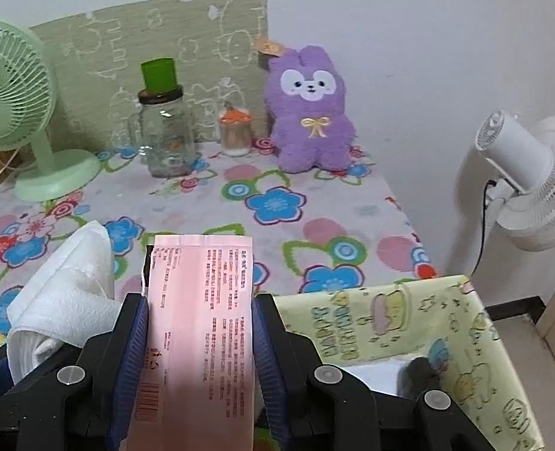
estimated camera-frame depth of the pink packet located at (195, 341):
0.114 m
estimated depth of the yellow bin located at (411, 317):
0.262 m
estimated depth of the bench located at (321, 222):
0.478 m
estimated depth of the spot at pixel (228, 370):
0.111 m
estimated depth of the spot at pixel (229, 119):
0.575 m
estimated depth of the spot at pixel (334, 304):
0.245 m
